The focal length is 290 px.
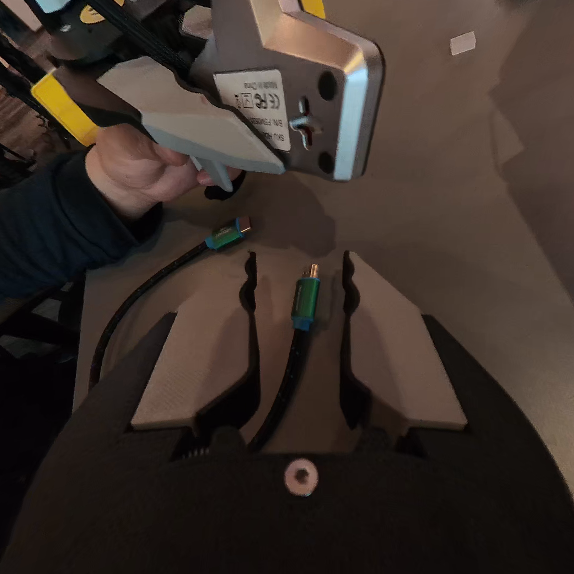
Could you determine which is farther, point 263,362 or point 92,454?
point 263,362

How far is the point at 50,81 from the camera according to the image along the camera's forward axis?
25.3 centimetres

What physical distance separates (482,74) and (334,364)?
0.226 metres

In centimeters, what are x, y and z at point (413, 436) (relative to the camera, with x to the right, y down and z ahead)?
(2.7, 3.2, 6.1)

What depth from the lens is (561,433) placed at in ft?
0.390

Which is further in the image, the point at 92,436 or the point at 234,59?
the point at 234,59

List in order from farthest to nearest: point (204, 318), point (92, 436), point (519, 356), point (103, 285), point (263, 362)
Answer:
point (103, 285) → point (263, 362) → point (519, 356) → point (204, 318) → point (92, 436)

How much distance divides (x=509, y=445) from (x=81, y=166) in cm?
29.7

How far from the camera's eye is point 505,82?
0.183 meters

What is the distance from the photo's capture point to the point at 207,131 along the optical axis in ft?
0.374

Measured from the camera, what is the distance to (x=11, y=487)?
31.9cm

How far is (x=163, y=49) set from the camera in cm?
12.5

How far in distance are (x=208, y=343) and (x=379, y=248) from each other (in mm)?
135

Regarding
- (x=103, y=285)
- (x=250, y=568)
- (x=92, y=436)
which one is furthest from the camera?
(x=103, y=285)

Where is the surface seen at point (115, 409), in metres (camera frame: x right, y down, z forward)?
(-0.038, 0.027, 0.067)

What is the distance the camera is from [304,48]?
0.082 meters

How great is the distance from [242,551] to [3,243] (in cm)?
35.9

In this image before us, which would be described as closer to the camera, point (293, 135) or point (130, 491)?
point (130, 491)

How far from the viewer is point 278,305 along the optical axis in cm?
20.0

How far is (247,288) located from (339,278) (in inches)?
3.69

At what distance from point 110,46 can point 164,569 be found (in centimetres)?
19.4

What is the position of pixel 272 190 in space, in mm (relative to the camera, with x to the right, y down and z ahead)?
(-12, -82, 240)

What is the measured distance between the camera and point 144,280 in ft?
0.882
